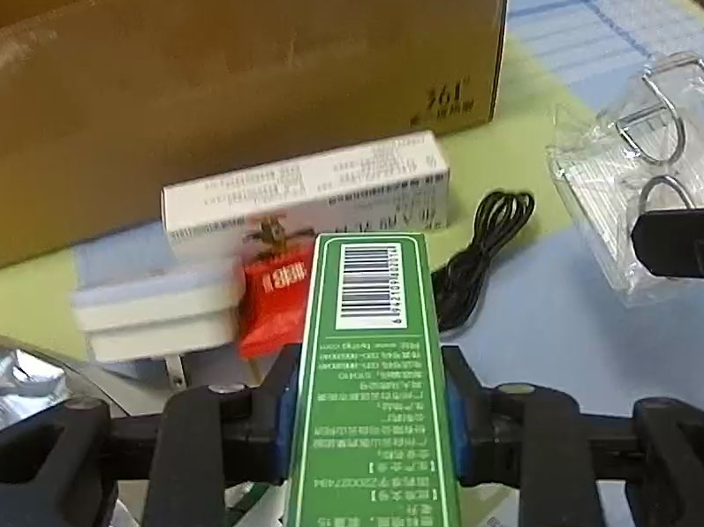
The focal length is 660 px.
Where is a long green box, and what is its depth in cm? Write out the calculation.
Pixel: (371, 343)
Edges: (298, 386), (446, 386)
Span in pixels = 446 - 298 = 148 px
True span ≈ 2.8 cm
Depth = focal length · true span / span in pixels = 660 · 2.8 / 148 = 12.5 cm
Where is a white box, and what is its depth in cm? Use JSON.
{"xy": [300, 189], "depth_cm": 27.9}
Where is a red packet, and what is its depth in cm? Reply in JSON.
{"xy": [274, 299], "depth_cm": 25.1}
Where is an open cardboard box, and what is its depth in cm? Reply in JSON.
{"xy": [177, 96], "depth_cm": 26.6}
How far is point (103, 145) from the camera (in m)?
0.268
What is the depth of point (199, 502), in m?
0.069
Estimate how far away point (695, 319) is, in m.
0.265
